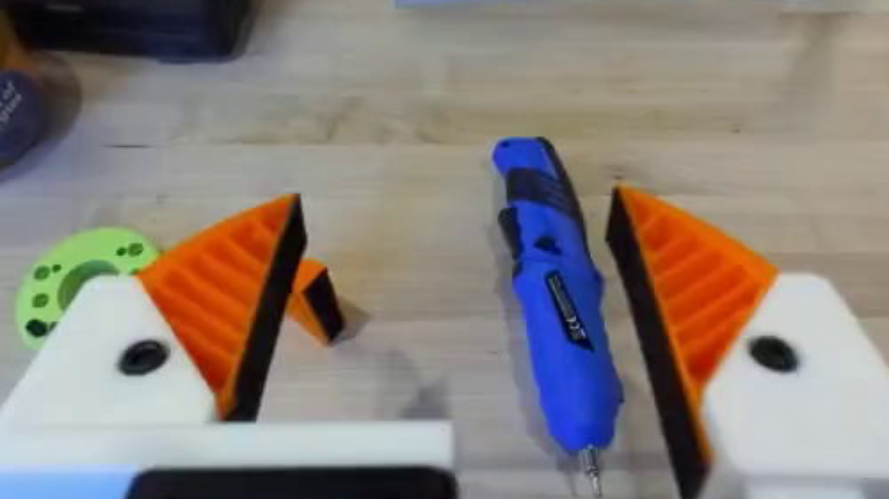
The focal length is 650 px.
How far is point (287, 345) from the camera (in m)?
0.407
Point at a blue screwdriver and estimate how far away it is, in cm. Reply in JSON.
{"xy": [557, 281], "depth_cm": 38.4}
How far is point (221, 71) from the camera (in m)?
0.525
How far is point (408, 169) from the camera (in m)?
0.476
